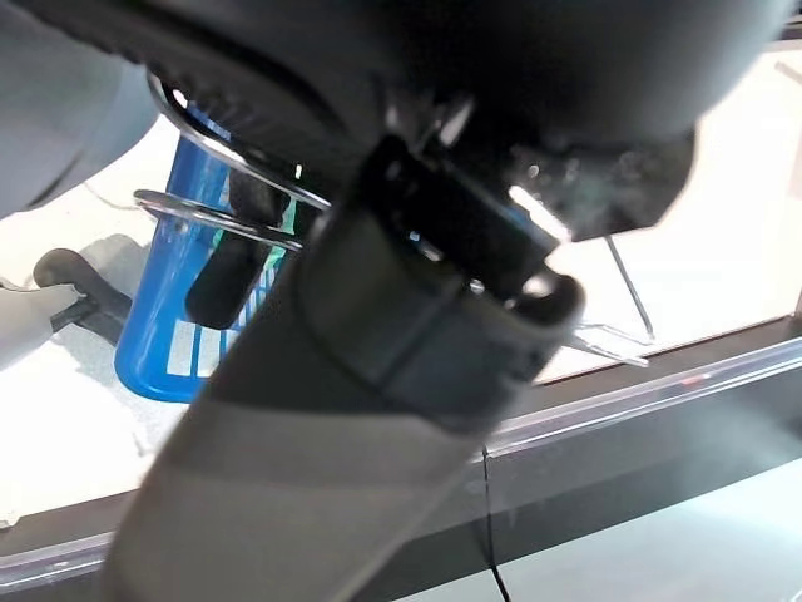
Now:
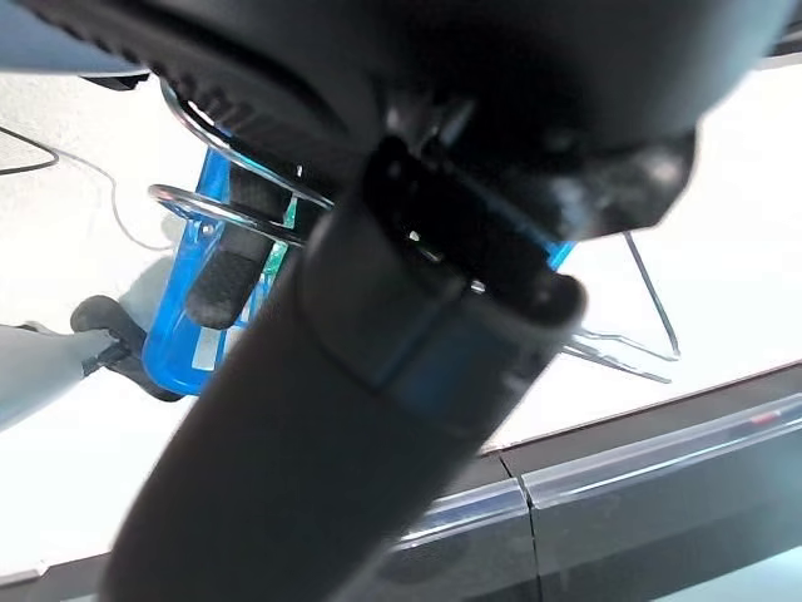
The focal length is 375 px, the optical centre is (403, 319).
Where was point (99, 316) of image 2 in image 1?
[64, 271]
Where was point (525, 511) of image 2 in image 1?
[480, 458]
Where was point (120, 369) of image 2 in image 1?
[90, 325]
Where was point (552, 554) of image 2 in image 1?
[501, 496]
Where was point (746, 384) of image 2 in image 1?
[682, 350]
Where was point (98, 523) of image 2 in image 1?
[70, 474]
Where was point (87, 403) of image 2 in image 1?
[54, 358]
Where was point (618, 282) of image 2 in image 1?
[577, 254]
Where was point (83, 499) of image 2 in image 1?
[54, 452]
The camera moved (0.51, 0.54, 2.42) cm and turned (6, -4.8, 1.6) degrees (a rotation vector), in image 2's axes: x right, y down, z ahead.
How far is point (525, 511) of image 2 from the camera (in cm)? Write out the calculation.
Same point in image 1: (480, 458)
Lens distortion: small
Without the rotation = (480, 458) rotated by (-6, 4.8, -1.6) degrees = (523, 506)
Disparity in y = 506 - 511 = -5 px, too small to triangulate
Depth ≈ 54.6 cm
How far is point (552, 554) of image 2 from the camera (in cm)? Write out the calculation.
Same point in image 1: (501, 496)
Lens distortion: small
Without the rotation = (501, 496) rotated by (-6, 4.8, -1.6) degrees = (548, 549)
Disparity in y = 549 - 554 = -5 px, too small to triangulate
Depth ≈ 57.8 cm
